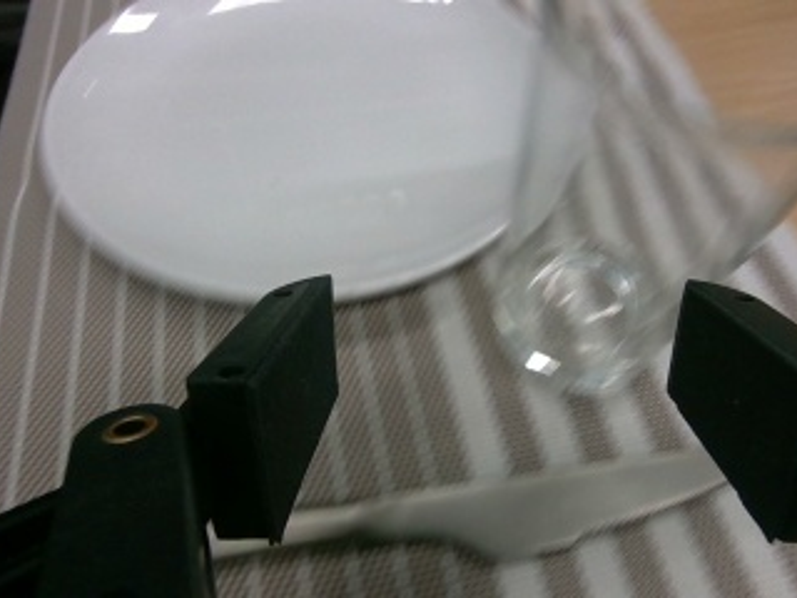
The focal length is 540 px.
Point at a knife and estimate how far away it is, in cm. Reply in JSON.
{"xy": [489, 517], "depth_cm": 15.0}
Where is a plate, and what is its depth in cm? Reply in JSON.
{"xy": [290, 138], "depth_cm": 22.2}
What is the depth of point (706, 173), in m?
0.09
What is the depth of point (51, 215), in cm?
19.9
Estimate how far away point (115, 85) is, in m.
0.22
